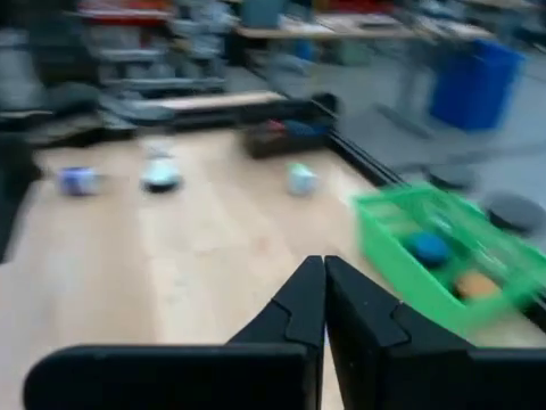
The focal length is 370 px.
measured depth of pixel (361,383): 3 in.
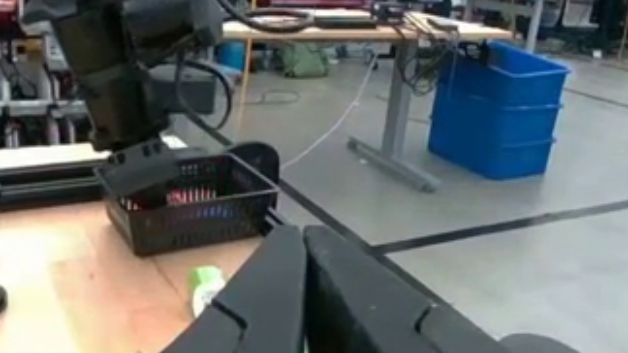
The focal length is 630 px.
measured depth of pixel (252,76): 195 in.
